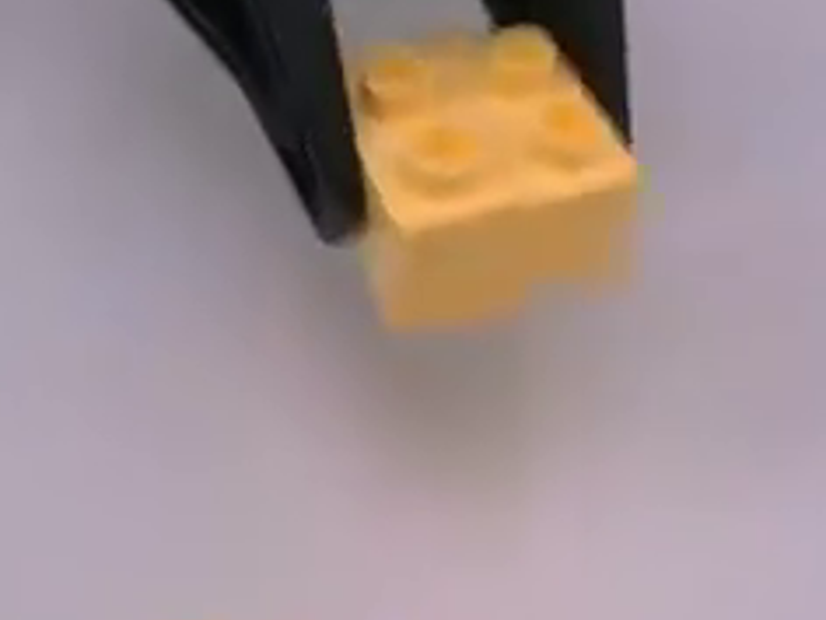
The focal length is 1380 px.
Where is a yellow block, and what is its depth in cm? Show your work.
Position in the image: (498, 173)
Endpoints: (370, 192), (629, 155)
Span in the image = √((629 - 370)² + (192 - 155)²) = 262 px
Actual span ≈ 3.3 cm
Depth = focal length × actual span / span in the image = 1380 × 3.3 / 262 = 17.4 cm
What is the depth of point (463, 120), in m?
0.176
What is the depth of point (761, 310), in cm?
23.9
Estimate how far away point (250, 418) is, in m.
0.228
